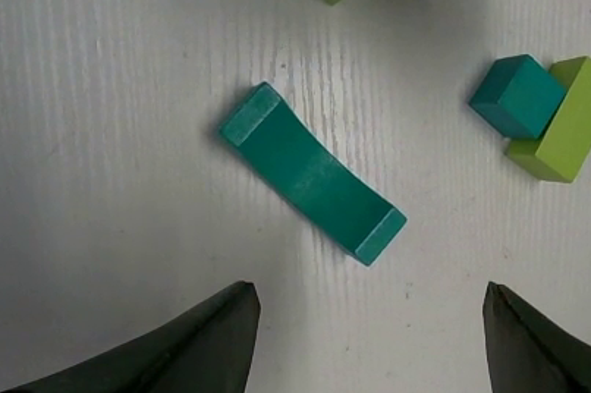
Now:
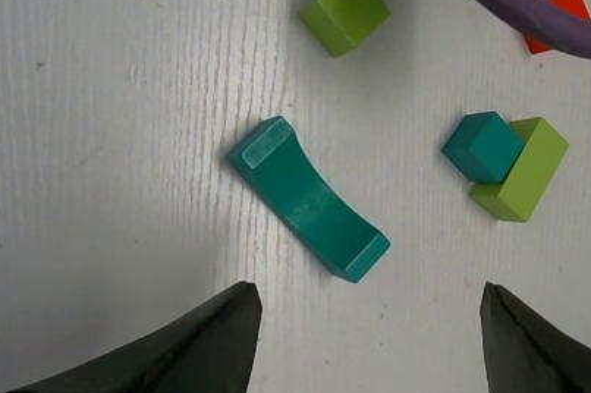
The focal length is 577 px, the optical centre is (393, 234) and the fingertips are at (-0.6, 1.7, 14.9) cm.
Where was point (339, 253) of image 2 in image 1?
[348, 233]
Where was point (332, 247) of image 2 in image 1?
[340, 226]
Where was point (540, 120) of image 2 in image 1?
[586, 61]
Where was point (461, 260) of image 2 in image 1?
[497, 228]
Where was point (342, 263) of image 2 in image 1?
[351, 244]
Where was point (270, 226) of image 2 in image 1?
[272, 205]
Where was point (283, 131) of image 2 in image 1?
[270, 100]
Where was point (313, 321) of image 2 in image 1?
[328, 306]
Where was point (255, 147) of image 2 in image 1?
[239, 121]
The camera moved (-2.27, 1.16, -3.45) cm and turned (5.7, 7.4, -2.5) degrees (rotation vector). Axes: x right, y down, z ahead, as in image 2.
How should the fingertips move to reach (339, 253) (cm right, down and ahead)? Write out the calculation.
Same point in image 1: (348, 233)
Lens distortion: small
Without the rotation = (348, 233) rotated by (-5.7, -7.4, 2.5) degrees = (270, 287)
Shift in x = 270 - 339 = -69 px
Pixels from centre = 270 - 393 = -123 px
Depth = (focal length * move right - pixels from centre * move ahead) / shift = (577 * (-2.27) - (-123) * (-3.45)) / (-69) = (-1309.79 - 424.35) / (-69) = -1734.14 / (-69) = 25.1 cm
Right of the camera = (x - centre x) * depth / focal length = (339 - 393) * 25.1 / 577 = -2.3 cm
Down from the camera = (y - centre y) * depth / focal length = (253 - 234) * 25.1 / 577 = 0.8 cm
From the fingertips = (right, down, depth) - fingertips = (-2.3, 0.8, 25.1) - (-0.6, 1.7, 14.9) = (-1.7, -0.9, 10.2) cm
Would closing now pinch that exact spot? no
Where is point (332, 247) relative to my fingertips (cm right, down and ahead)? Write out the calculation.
Same point in image 1: (340, 226)
Lens distortion: small
Without the rotation = (340, 226) rotated by (-5.7, -7.4, 2.5) degrees = (262, 280)
Shift in x = 262 - 332 = -70 px
Pixels from centre = 262 - 393 = -131 px
Depth = (focal length * move right - pixels from centre * move ahead) / shift = (577 * (-2.27) - (-131) * (-3.45)) / (-70) = (-1309.79 - 451.95) / (-70) = -1761.74 / (-70) = 25.2 cm
Right of the camera = (x - centre x) * depth / focal length = (332 - 393) * 25.2 / 577 = -2.7 cm
Down from the camera = (y - centre y) * depth / focal length = (247 - 234) * 25.2 / 577 = 0.6 cm
From the fingertips = (right, down, depth) - fingertips = (-2.7, 0.6, 25.2) - (-0.6, 1.7, 14.9) = (-2.1, -1.1, 10.3) cm
Would closing now pinch that exact spot? no
